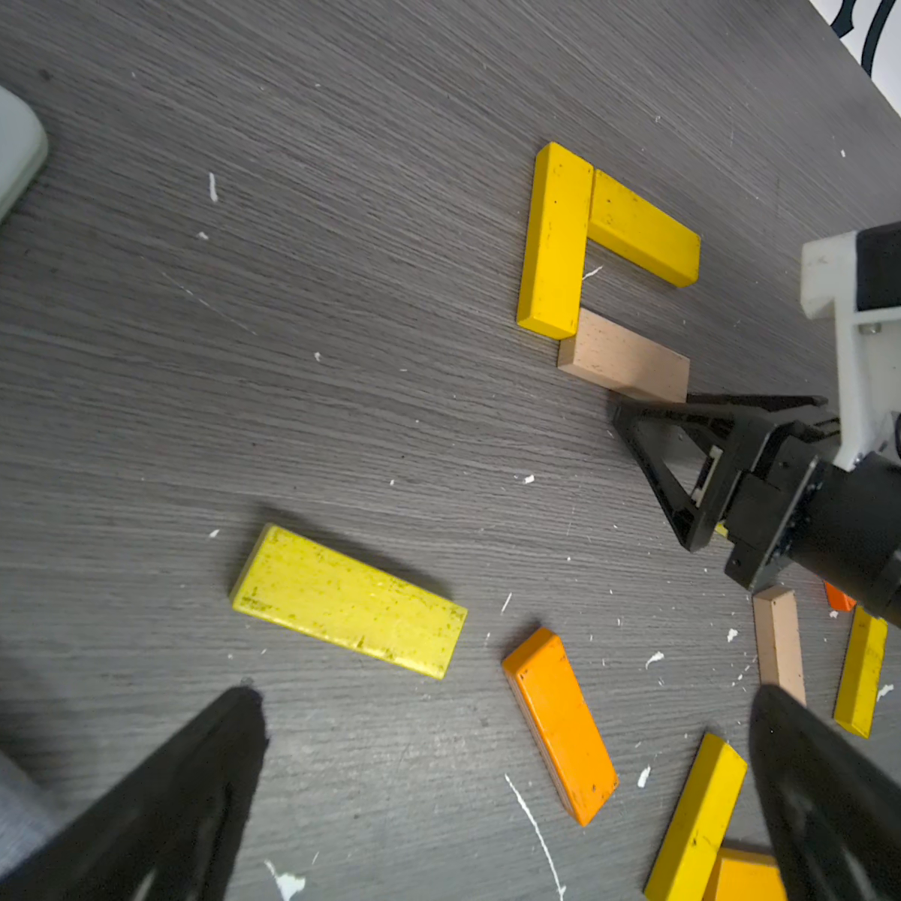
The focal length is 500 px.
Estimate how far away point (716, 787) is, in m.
0.29
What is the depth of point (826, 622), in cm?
39.8
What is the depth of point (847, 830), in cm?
6.9
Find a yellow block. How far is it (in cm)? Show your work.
Location: (307, 589)
Edges: (246, 563), (453, 652)
Size in pixels = √((453 - 246)² + (652 - 563)²) = 225 px
True size ≈ 8.8 cm
Distance = focal length × true size / size in pixels = 500 × 8.8 / 225 = 19.6 cm
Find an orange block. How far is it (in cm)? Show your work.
Location: (537, 667)
Edges: (526, 641), (598, 811)
Size in pixels = √((598 - 526)² + (811 - 641)²) = 185 px
True size ≈ 8.9 cm
Distance = focal length × true size / size in pixels = 500 × 8.9 / 185 = 24.1 cm
